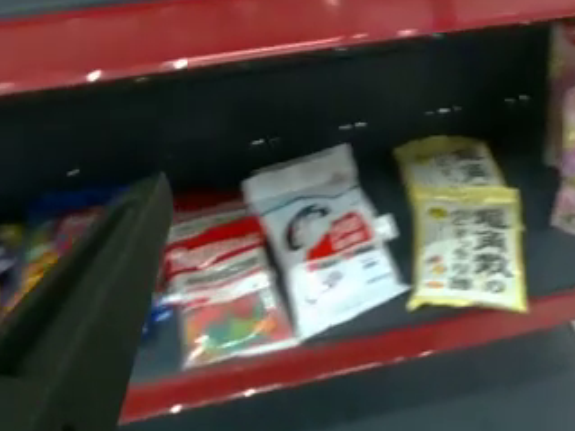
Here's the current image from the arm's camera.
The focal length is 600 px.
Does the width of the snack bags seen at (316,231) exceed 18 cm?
No
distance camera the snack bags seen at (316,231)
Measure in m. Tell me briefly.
The snack bags seen at (316,231) is at a depth of 0.699 m.
